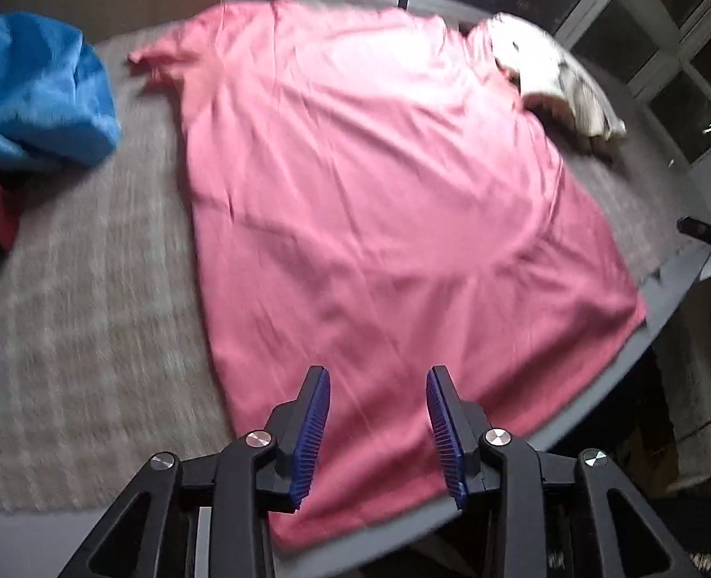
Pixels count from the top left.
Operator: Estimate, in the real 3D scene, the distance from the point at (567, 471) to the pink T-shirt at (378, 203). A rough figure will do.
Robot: I get 21 cm.
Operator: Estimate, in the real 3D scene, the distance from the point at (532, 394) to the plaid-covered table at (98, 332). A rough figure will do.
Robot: I get 31 cm.
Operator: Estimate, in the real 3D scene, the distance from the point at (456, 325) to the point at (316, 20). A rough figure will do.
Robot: I get 43 cm.
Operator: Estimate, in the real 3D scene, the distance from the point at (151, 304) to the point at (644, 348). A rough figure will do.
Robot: I get 46 cm.
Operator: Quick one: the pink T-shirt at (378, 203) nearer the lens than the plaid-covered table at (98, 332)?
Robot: No
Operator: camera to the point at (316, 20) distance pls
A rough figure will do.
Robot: I'd say 34 cm.
